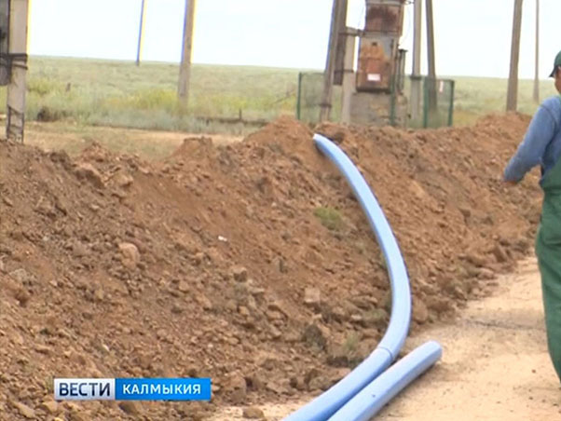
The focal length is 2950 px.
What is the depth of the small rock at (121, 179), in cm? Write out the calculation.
Edge pixels: (112, 179), (134, 179)
Physical span ≈ 15.0 cm
Span in the image = 134 - 112 = 22 px
Depth = focal length · physical span / span in the image = 2950 · 15.0 / 22 = 2011.4 cm
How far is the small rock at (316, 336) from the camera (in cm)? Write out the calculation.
Edge pixels: (307, 325), (324, 349)
Physical span ≈ 19.2 cm
Span in the image = √((324 - 307)² + (349 - 325)²) = 29 px
Depth = focal length · physical span / span in the image = 2950 · 19.2 / 29 = 1953.1 cm
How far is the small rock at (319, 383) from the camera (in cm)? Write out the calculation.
Edge pixels: (310, 390), (331, 381)
Physical span ≈ 13.7 cm
Span in the image = √((331 - 310)² + (390 - 381)²) = 23 px
Depth = focal length · physical span / span in the image = 2950 · 13.7 / 23 = 1757.2 cm
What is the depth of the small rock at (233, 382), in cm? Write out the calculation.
Edge pixels: (217, 384), (246, 384)
Physical span ≈ 16.5 cm
Span in the image = 246 - 217 = 29 px
Depth = focal length · physical span / span in the image = 2950 · 16.5 / 29 = 1678.4 cm
